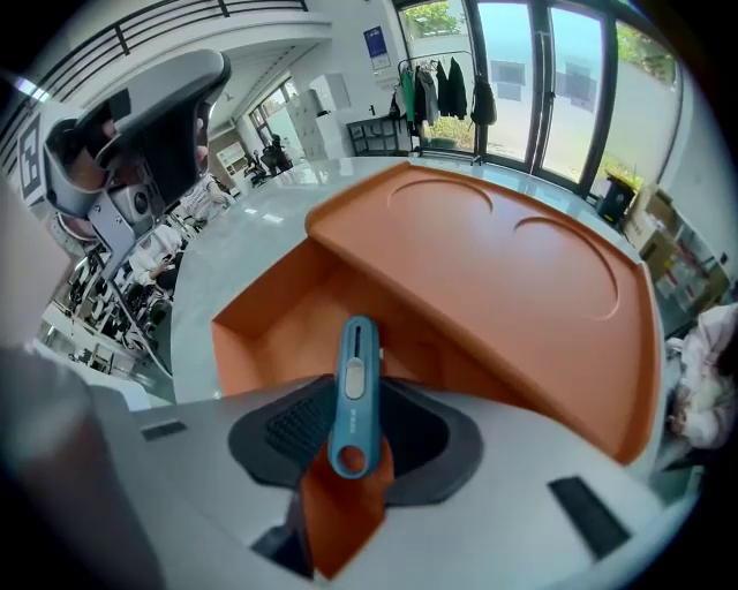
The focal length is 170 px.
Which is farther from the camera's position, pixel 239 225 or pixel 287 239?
pixel 239 225

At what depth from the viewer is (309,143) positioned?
273.8cm

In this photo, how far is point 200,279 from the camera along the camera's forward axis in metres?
0.298

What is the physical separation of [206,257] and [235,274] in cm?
19.8

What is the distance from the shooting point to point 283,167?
3.338 m

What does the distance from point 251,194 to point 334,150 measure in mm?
2928

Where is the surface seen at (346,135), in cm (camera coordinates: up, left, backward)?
(267.5, 24.5, -231.1)

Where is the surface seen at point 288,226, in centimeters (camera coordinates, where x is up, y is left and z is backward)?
(13.1, 13.9, -30.7)

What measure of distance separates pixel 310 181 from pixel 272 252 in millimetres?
323

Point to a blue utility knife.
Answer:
(355, 392)

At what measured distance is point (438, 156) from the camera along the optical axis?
84.70 inches

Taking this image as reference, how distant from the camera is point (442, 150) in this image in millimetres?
2090

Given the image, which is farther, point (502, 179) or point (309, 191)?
point (502, 179)

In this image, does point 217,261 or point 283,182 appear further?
point 283,182

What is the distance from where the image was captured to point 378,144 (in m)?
2.328

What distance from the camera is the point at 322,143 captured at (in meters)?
2.581

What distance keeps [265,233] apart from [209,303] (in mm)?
174

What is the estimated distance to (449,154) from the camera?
6.796 ft
